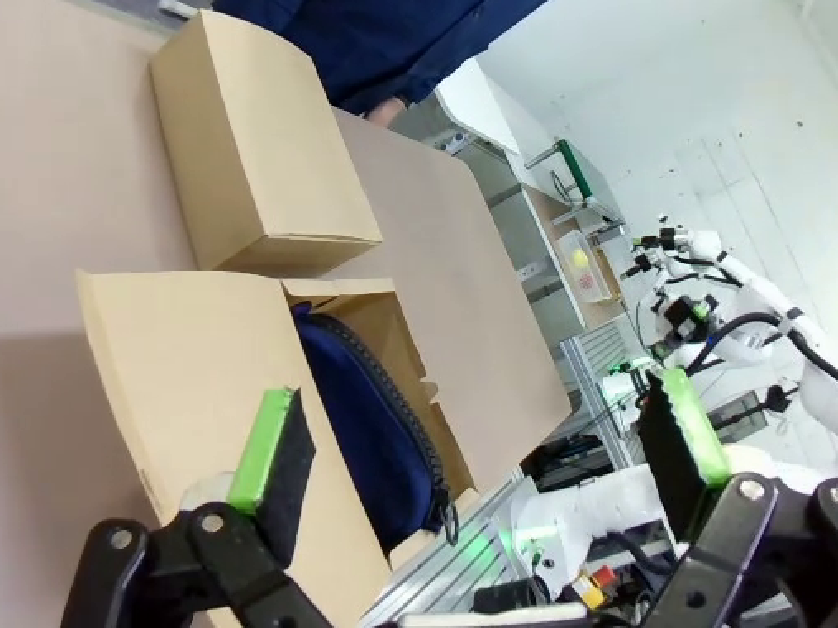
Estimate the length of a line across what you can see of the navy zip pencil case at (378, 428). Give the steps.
True span ≈ 19.2 cm
Opposite edges: (333, 316), (420, 529)
Span in pixels = √((420 − 333)² + (529 − 316)²) = 230 px
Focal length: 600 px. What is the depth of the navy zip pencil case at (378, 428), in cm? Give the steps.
Depth = focal length × true span ÷ span in pixels = 600 × 19.2 ÷ 230 = 50.1 cm
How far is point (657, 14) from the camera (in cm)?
312.1
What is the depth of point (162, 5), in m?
1.74
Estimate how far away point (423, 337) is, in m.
0.80
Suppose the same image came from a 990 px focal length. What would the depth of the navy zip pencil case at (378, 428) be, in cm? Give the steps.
Depth = focal length × true span ÷ span in pixels = 990 × 19.2 ÷ 230 = 82.6 cm
